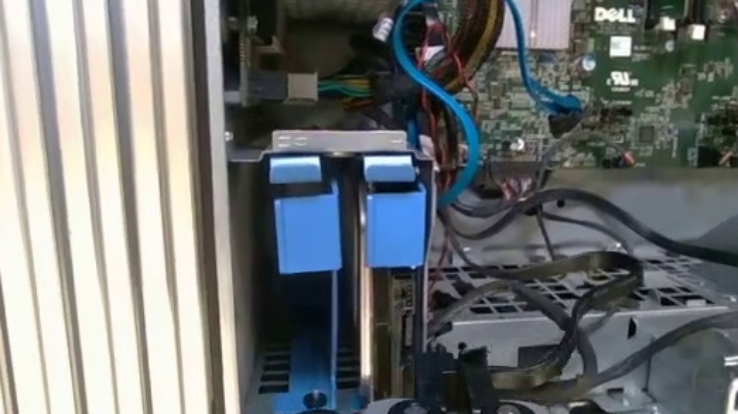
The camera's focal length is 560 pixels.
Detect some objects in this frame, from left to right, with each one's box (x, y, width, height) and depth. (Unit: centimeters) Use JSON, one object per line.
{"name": "black cable", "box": [361, 106, 45, 24], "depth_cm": 27.7}
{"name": "black cable", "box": [413, 267, 15, 89], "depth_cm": 20.3}
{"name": "black cable", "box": [437, 103, 24, 72], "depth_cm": 26.0}
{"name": "black cable", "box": [534, 120, 91, 69], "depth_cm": 33.9}

